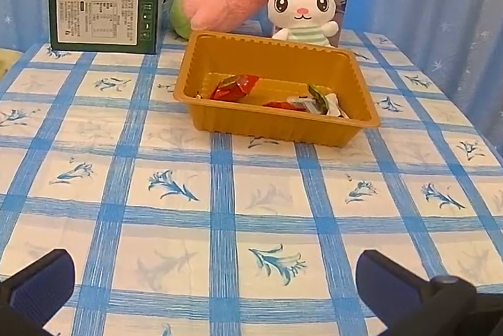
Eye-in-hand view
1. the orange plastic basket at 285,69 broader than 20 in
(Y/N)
N.
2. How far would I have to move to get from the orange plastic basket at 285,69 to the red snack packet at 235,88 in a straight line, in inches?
5
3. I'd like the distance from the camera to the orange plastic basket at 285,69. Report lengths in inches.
28
